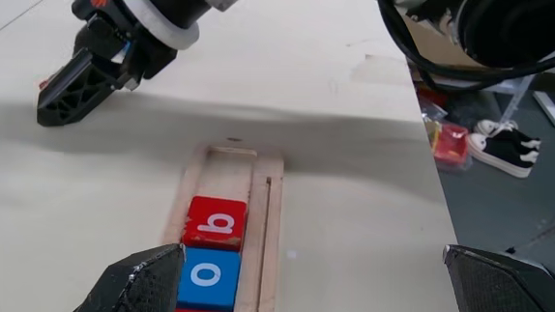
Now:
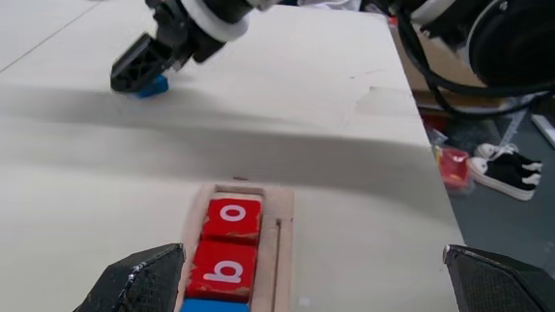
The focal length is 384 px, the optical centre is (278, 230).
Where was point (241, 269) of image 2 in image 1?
[232, 222]
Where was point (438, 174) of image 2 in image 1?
[426, 139]
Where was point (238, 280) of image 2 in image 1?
[230, 231]
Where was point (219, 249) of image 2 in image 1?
[211, 204]
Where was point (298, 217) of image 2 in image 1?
[289, 177]
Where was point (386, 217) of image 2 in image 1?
[373, 178]
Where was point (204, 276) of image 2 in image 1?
[198, 227]
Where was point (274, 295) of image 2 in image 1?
[264, 245]
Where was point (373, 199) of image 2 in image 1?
[362, 161]
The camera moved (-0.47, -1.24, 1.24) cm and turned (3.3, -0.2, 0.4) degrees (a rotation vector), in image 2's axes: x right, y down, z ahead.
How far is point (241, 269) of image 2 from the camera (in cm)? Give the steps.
Match in image 1: (232, 222)
Lens distortion: small
Corrected for the turn = (232, 222) rotated by (-3.3, 0.2, -0.4) degrees = (233, 244)
Parallax in y = 244 - 269 = -25 px
Pixels from centre = 244 - 230 = 14 px
Depth = (focal length * move down - pixels from centre * move ahead) / parallax = (384 * (-1.24) - 14 * 1.24) / (-25) = (-476.16 - 17.36) / (-25) = -493.52 / (-25) = 19.7 cm
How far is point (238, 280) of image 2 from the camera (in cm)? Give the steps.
Match in image 1: (230, 231)
Lens distortion: small
Corrected for the turn = (230, 231) rotated by (-3.3, 0.2, -0.4) degrees = (231, 253)
Parallax in y = 253 - 280 = -27 px
Pixels from centre = 253 - 230 = 23 px
Depth = (focal length * move down - pixels from centre * move ahead) / parallax = (384 * (-1.24) - 23 * 1.24) / (-27) = (-476.16 - 28.52) / (-27) = -504.68 / (-27) = 18.7 cm
